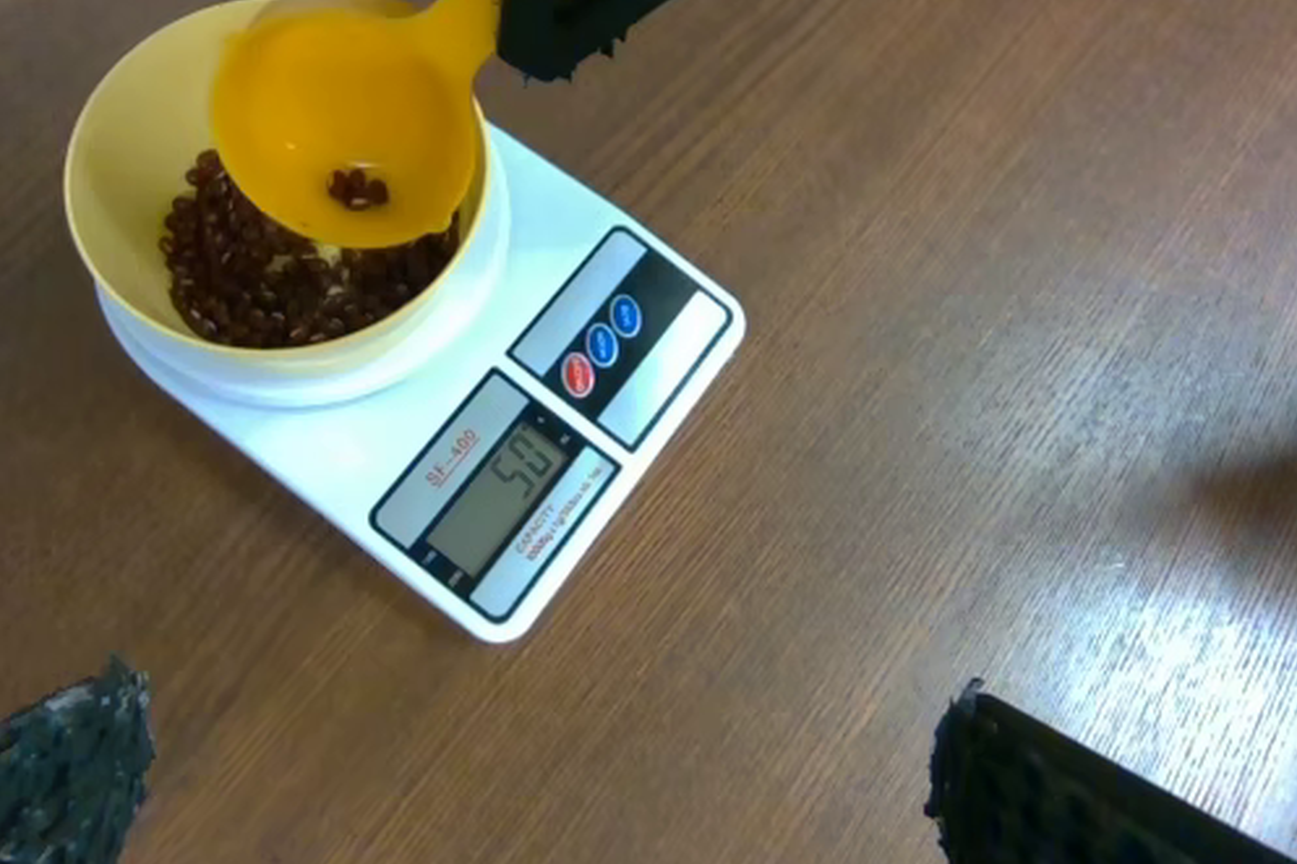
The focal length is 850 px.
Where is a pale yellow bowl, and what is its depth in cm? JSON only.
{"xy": [144, 129], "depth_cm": 26.8}
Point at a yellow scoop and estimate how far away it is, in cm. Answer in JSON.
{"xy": [340, 92], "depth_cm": 20.9}
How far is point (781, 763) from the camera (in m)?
0.278
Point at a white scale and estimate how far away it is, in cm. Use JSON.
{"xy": [468, 468], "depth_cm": 28.2}
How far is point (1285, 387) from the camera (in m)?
0.336
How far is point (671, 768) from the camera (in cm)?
27.5
